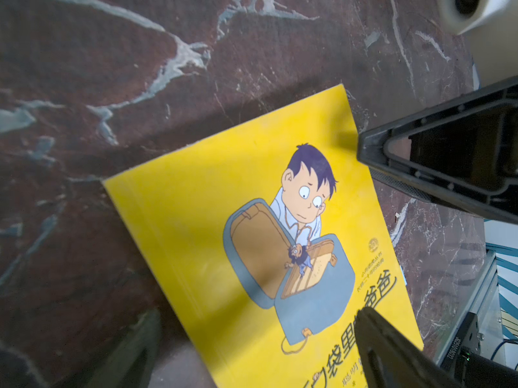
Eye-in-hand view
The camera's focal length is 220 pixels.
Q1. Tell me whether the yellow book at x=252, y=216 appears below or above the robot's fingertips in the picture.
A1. above

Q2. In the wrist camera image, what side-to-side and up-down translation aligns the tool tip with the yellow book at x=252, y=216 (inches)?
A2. left by 0.1, up by 1.1

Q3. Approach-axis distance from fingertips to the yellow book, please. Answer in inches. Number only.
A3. 1.2

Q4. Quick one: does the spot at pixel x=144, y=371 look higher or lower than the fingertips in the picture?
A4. lower

